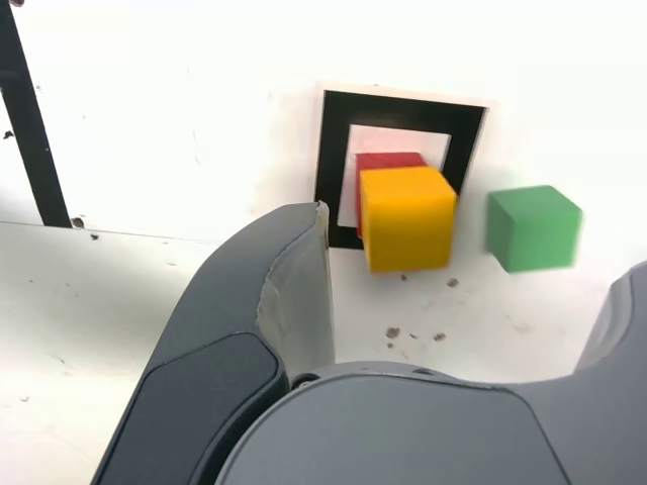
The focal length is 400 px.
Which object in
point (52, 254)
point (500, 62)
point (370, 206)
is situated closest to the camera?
point (370, 206)

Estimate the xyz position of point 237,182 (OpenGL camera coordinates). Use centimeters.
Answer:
(-5.5, 4.0, -26.0)

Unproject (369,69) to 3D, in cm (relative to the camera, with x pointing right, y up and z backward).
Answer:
(2.8, 9.9, -22.4)

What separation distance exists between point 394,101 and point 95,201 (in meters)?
0.208

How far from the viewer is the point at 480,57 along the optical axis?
0.220m

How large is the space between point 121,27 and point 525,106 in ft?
0.768

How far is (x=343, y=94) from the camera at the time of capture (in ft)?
0.758

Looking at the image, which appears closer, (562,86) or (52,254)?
(562,86)

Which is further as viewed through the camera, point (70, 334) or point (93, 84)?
point (70, 334)

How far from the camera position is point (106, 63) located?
223mm

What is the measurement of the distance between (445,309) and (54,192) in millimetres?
297

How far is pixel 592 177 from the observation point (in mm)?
255

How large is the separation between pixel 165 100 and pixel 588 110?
253 millimetres

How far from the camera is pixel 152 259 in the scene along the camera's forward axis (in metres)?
0.291

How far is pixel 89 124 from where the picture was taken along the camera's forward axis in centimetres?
24.1

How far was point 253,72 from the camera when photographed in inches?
8.87

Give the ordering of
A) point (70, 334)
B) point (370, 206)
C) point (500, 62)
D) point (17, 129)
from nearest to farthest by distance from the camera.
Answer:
point (370, 206) < point (500, 62) < point (17, 129) < point (70, 334)

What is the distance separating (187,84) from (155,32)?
30mm

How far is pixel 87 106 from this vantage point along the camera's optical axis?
9.27 inches

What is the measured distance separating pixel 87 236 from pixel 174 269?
0.211 feet

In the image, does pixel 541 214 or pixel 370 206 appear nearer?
pixel 370 206

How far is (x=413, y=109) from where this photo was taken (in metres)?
0.235

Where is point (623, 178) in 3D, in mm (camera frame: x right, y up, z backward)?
(197, 42, -255)
